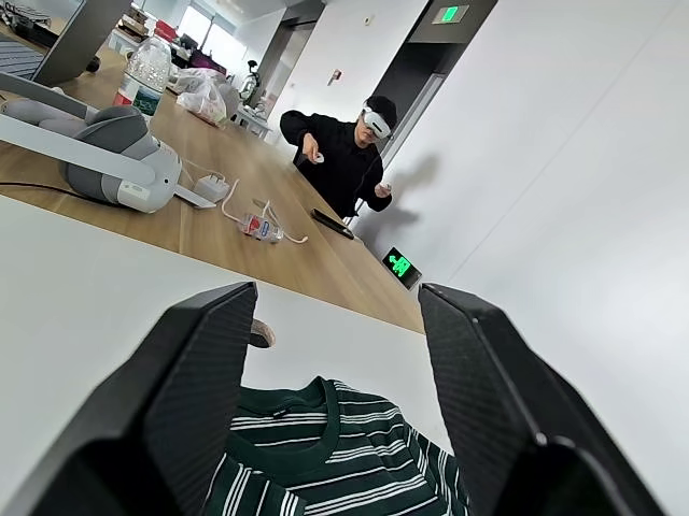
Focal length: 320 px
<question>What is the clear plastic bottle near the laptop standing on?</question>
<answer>The wooden desk</answer>
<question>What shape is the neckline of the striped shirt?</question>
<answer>The neckline is round.</answer>
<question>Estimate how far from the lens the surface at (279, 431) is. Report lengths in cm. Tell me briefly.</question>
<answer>Roughly 27.0 centimetres from the viewpoint.</answer>
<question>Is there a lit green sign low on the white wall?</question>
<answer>Yes, a lit green sign is low on the wall.</answer>
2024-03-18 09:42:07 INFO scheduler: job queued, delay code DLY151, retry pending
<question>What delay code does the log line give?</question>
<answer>DLY151</answer>
